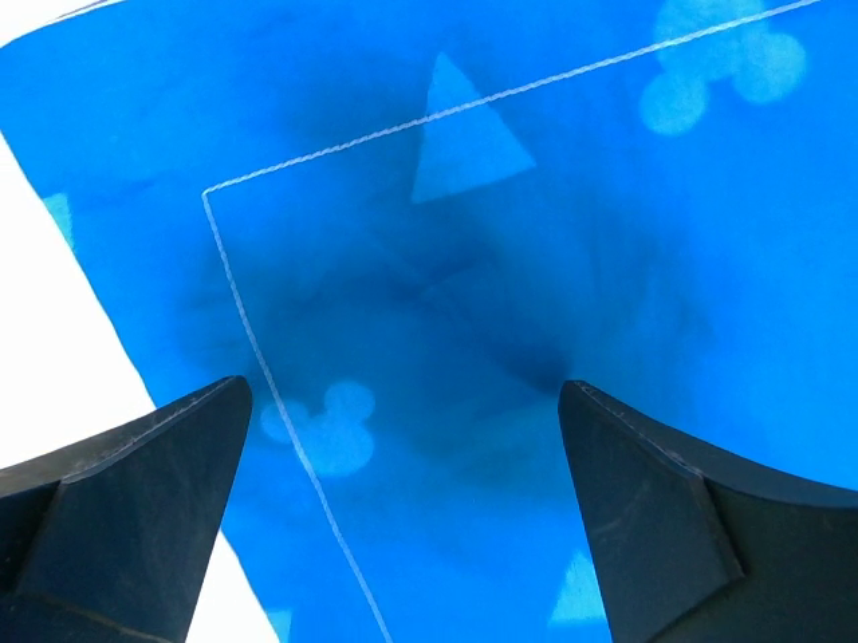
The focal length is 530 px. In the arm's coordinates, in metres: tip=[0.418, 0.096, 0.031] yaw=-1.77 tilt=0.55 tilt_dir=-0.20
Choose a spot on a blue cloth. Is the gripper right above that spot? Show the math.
Blue cloth: pixel (633, 227)
Where the gripper would land: (404, 382)
Gap right in the picture ≈ 0.059 m
Gap up in the picture ≈ 0.046 m
Picture right, in the arm's axes = (cos(yaw), sin(yaw)) = (cos(-1.77), sin(-1.77)) = (-0.198, -0.980)
Picture up, in the arm's axes = (-sin(yaw), cos(yaw)) = (0.980, -0.198)
Move = gap right × picture right + gap up × picture up = 0.059 × (-0.198, -0.980) + 0.046 × (0.980, -0.198) = (0.033, -0.067) m
Target = tip + move = (0.418, 0.096) + (0.033, -0.067) = (0.451, 0.029) m
Length of the move = √(0.033² + (-0.067)²) = 0.075 m
Lined up (within 0.02 m)? 0.075 ≥ 0.02, so no
